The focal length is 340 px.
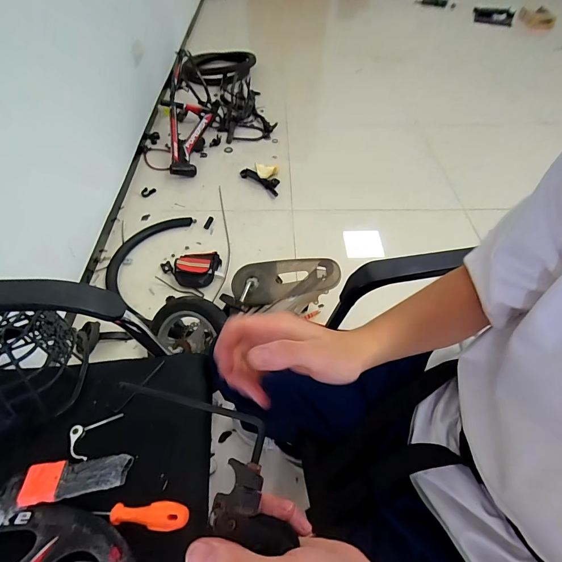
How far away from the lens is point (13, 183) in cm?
143.8

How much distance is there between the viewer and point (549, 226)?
11.34 inches

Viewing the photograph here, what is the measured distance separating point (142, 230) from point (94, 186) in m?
0.519

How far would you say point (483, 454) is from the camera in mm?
348

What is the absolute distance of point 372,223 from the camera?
1.642 m

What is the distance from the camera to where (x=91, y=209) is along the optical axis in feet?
5.339

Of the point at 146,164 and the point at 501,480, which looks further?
the point at 146,164

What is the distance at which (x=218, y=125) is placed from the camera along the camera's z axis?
1.859 meters

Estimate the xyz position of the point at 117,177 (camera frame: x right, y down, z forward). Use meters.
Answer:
(-0.827, -0.520, 1.717)

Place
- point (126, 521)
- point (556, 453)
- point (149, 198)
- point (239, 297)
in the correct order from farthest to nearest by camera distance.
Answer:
point (149, 198)
point (239, 297)
point (126, 521)
point (556, 453)

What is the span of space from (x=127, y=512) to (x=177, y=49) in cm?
199.6

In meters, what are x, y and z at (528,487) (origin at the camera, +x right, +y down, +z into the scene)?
(0.216, 0.180, 0.297)

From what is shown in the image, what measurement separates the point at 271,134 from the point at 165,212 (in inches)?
29.22

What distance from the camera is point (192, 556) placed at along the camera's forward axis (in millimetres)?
191

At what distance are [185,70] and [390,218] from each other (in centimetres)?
144.1

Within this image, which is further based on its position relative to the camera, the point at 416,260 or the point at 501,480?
the point at 416,260

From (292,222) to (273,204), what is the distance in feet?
0.404

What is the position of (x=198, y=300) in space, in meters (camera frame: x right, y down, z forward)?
(-0.237, 0.055, 0.977)

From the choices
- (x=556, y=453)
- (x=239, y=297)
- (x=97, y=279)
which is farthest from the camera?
(x=97, y=279)

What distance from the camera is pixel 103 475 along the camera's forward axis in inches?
19.20

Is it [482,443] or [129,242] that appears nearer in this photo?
[482,443]

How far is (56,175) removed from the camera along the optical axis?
1.547 meters

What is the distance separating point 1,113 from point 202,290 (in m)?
1.154
